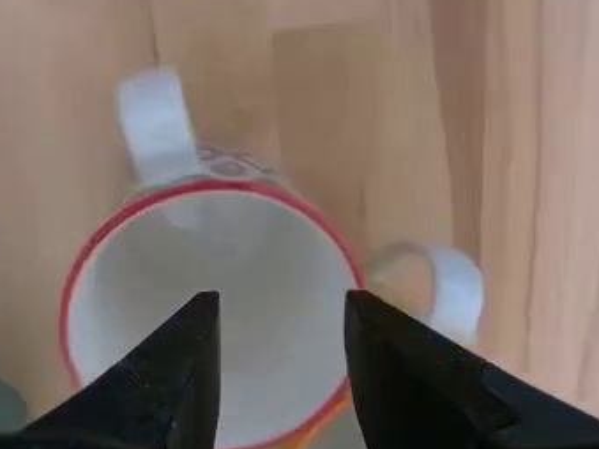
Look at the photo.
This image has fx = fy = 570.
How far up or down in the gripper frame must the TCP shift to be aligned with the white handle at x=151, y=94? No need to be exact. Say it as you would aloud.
Thirty-two millimetres up.
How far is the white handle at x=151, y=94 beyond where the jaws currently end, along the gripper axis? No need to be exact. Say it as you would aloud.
Sixty-two millimetres.
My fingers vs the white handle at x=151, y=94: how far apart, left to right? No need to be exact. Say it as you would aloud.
Thirty-four millimetres to the left.
